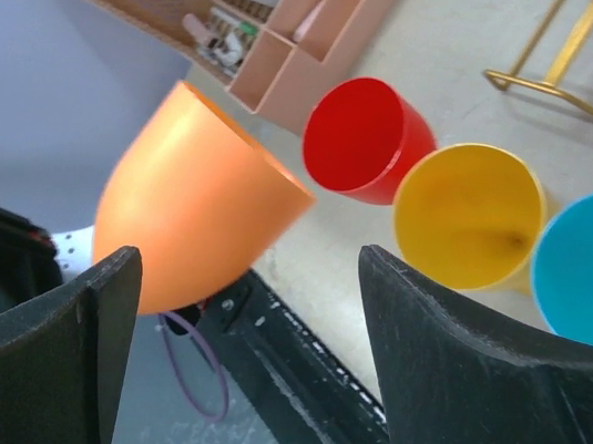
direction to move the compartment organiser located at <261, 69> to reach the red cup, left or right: right
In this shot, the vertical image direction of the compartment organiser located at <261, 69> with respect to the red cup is up.
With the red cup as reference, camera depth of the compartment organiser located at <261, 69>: farther.
